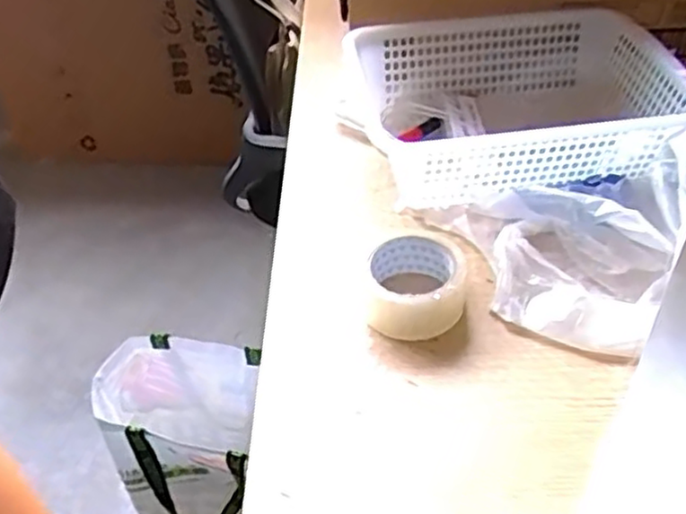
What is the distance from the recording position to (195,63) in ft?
7.252

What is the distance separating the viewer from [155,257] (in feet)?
6.335

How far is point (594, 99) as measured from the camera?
87.6 centimetres

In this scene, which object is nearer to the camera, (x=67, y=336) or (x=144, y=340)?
(x=144, y=340)

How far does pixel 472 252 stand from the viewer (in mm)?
731

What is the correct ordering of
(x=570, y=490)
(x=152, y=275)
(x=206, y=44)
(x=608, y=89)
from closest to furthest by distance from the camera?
(x=570, y=490)
(x=608, y=89)
(x=152, y=275)
(x=206, y=44)

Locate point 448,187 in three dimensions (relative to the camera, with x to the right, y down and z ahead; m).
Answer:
(0.111, -0.072, 0.750)

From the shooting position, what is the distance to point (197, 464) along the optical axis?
4.146 feet

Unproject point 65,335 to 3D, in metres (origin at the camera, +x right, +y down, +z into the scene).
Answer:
(-0.639, 0.181, 1.673)

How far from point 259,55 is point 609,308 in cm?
82.4

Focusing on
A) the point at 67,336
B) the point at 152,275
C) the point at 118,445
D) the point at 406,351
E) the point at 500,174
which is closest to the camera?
the point at 406,351

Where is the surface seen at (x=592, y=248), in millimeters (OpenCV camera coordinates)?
(251, -9, 711)

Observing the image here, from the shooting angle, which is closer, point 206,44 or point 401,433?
point 401,433

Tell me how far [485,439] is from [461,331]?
4.77 inches

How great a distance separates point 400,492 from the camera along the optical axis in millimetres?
530

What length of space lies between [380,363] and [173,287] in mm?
1285

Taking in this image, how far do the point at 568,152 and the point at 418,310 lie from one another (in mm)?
245

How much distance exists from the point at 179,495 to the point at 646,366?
0.985m

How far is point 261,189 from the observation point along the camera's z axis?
132.8 cm

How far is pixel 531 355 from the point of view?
0.620 metres

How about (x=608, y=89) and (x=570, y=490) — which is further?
(x=608, y=89)

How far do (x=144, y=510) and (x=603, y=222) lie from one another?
105.0cm

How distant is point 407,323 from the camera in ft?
2.078
